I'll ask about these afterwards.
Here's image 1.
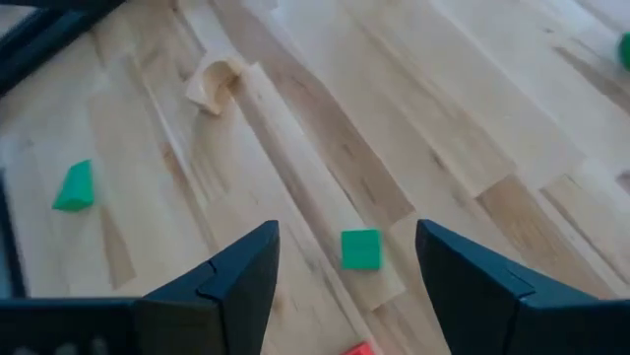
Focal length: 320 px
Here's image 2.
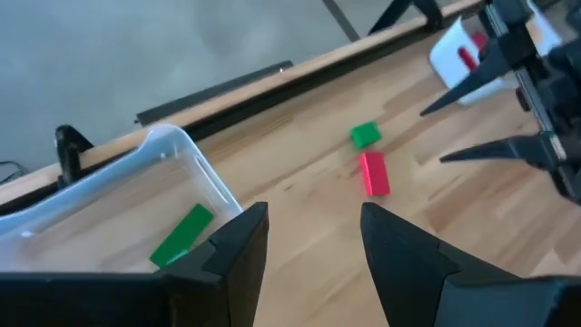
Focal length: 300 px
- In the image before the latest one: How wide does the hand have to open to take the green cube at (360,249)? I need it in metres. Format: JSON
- {"result_m": 0.032}
